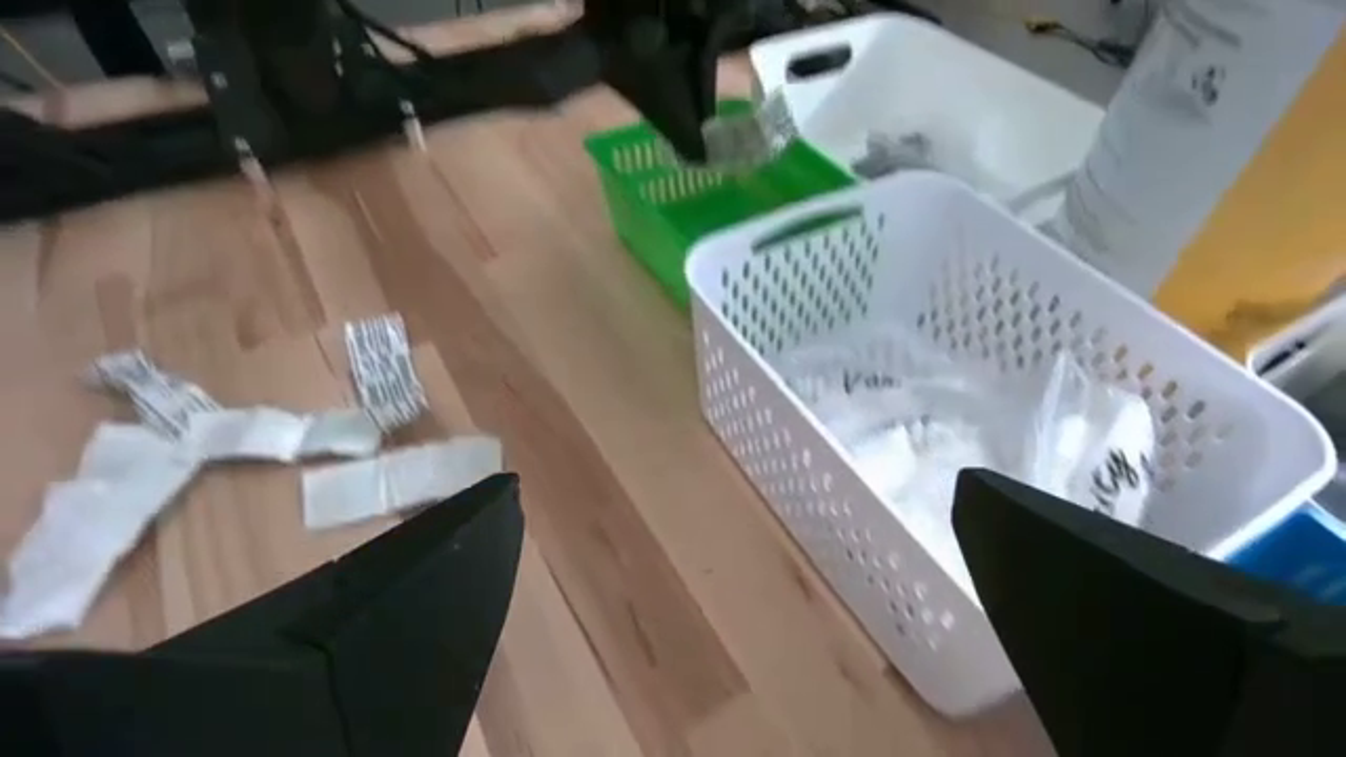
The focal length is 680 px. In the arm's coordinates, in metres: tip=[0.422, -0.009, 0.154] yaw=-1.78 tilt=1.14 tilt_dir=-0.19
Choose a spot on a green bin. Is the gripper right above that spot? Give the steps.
Green bin: at (676, 200)
Spot straight below the gripper: below the image
Offset right in the image ≈ -0.025 m
Offset up in the image ≈ 0.330 m
Image right, in the arm's axes = (cos(yaw), sin(yaw)) = (cos(-1.78), sin(-1.78)) = (-0.208, -0.978)
Image up, in the arm's axes = (-sin(yaw), cos(yaw)) = (0.978, -0.208)
Move = offset right · image right + offset up · image up = -0.025 · (-0.208, -0.978) + 0.330 · (0.978, -0.208) = (0.328, -0.044) m
New position = tip + move = (0.422, -0.009) + (0.328, -0.044) = (0.750, -0.053) m
Distance to move = √(0.328² + (-0.044)²) = 0.331 m
Lined up (within 0.02 m)? 0.331 ≥ 0.02, so no
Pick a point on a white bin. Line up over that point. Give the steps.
White bin: at (899, 251)
Spot straight below the gripper: below the image
Offset right in the image ≈ 0.090 m
Offset up in the image ≈ 0.222 m
Image right, in the arm's axes = (cos(yaw), sin(yaw)) = (cos(-1.78), sin(-1.78)) = (-0.208, -0.978)
Image up, in the arm's axes = (-sin(yaw), cos(yaw)) = (0.978, -0.208)
Move = offset right · image right + offset up · image up = 0.090 · (-0.208, -0.978) + 0.222 · (0.978, -0.208) = (0.198, -0.134) m
New position = tip + move = (0.422, -0.009) + (0.198, -0.134) = (0.620, -0.143) m
Distance to move = √(0.198² + (-0.134)²) = 0.239 m
Lined up already (within 0.02 m)? 0.239 ≥ 0.02, so no
